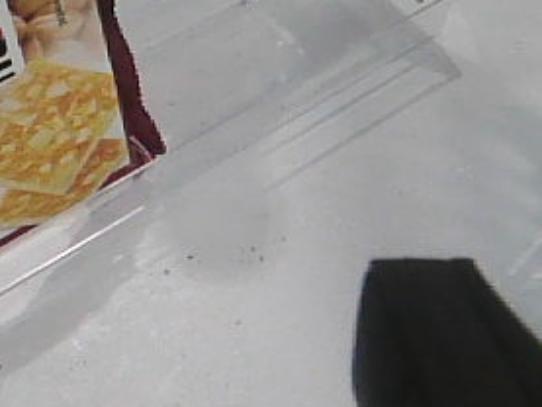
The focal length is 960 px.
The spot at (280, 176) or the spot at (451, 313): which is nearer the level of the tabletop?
The one that's lower is the spot at (280, 176).
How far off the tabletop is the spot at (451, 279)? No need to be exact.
Measured up from the tabletop, the spot at (451, 279) is at 27 centimeters.
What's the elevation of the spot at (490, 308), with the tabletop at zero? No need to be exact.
The spot at (490, 308) is 27 centimeters above the tabletop.
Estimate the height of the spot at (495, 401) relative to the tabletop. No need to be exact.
Measured up from the tabletop, the spot at (495, 401) is at 28 centimeters.
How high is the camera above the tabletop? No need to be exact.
The lens's height over the tabletop is 36 centimeters.
